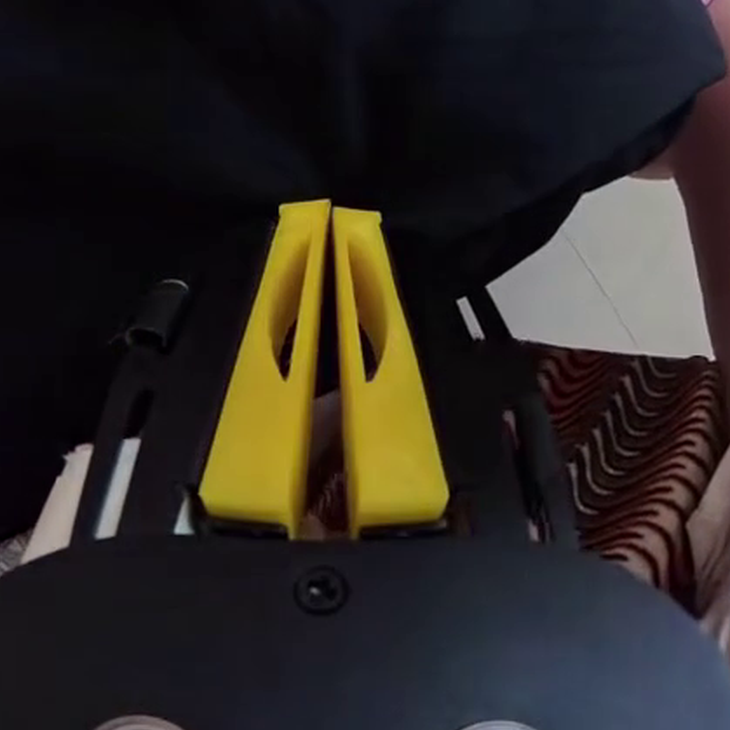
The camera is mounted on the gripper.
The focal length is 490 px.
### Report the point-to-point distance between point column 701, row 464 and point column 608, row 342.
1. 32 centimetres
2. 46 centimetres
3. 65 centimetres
3

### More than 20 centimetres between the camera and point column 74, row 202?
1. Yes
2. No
2

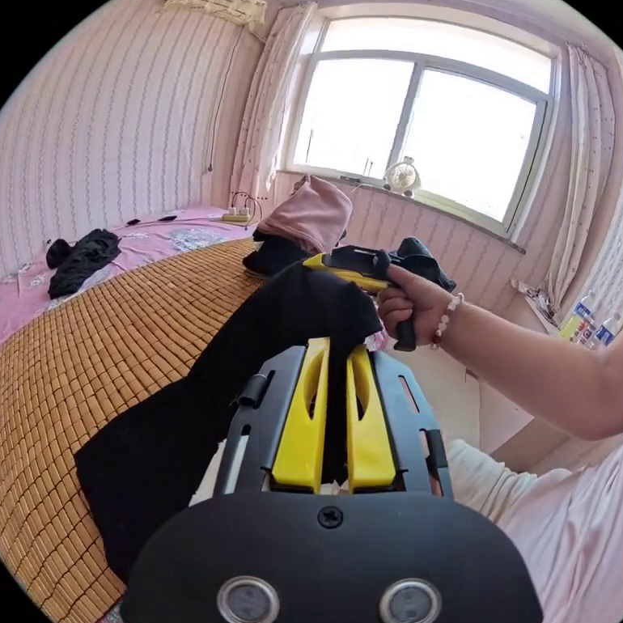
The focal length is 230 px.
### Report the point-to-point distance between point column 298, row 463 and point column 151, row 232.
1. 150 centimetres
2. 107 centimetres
1

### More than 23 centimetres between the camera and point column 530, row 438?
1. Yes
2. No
1

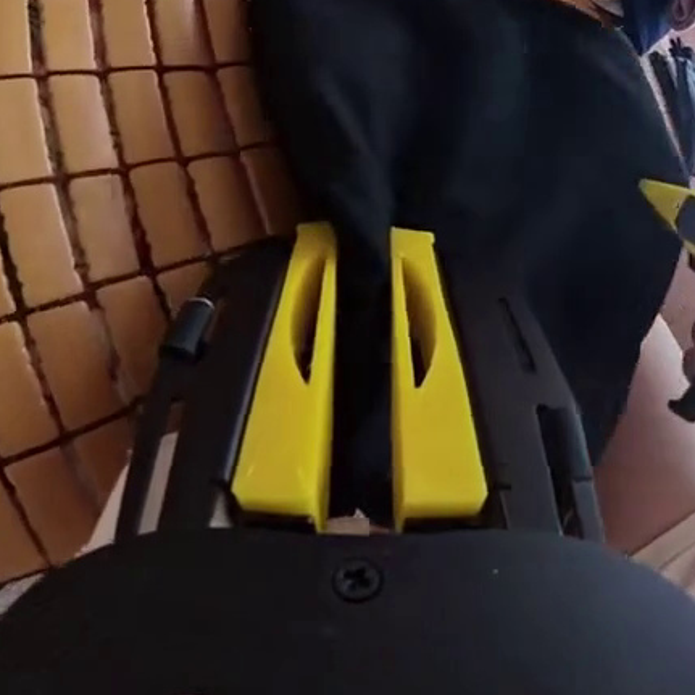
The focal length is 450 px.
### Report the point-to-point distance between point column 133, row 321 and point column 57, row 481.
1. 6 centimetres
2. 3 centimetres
1

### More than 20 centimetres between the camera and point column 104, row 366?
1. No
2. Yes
1

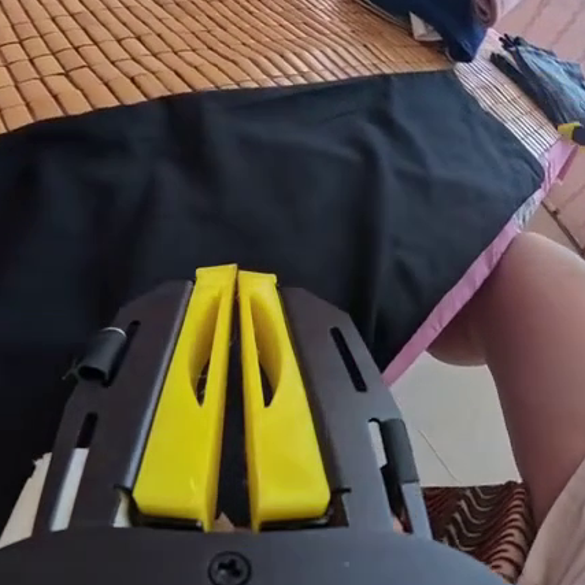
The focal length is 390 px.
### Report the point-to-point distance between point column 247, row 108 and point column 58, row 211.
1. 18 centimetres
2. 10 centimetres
1

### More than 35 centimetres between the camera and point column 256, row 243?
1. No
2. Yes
1

